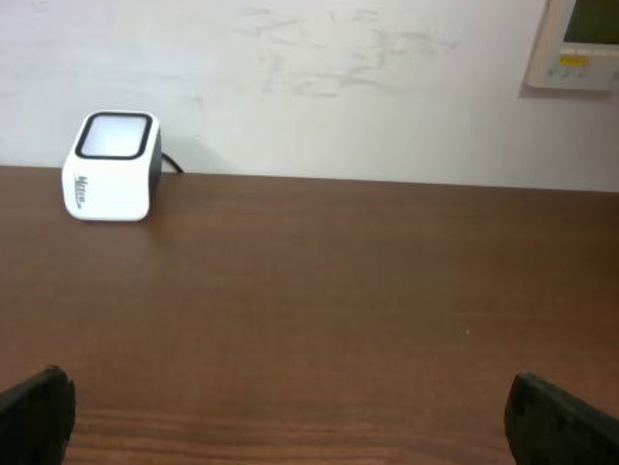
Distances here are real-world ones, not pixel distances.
[INFO] the spot at pixel (315, 281) to the spot at pixel (409, 334) dist: 9.9 centimeters
[INFO] the spot at pixel (0, 146) distance from lens: 58.7 centimeters
[INFO] the spot at pixel (445, 9) depth value: 53.1 centimeters
[INFO] foreground pick, the spot at pixel (463, 99) vs the spot at pixel (315, 281): The spot at pixel (315, 281)
